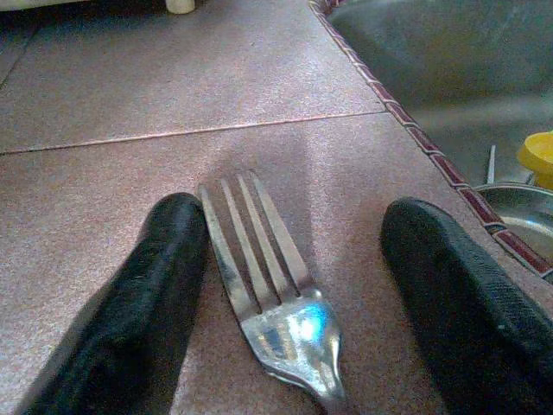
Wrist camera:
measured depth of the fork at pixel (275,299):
3.7 in
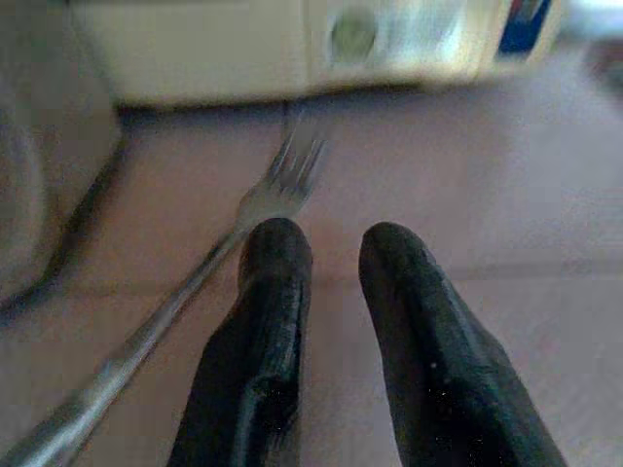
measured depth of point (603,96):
8.5 in
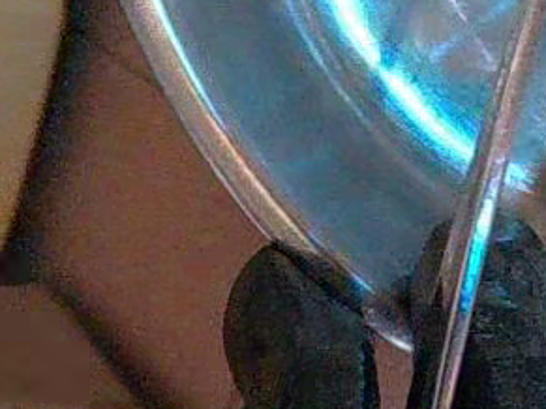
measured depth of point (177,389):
8.2 in
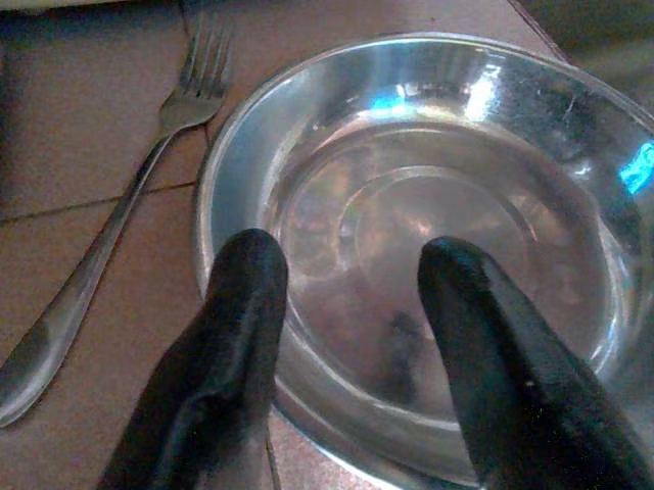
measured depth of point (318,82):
6.7 in
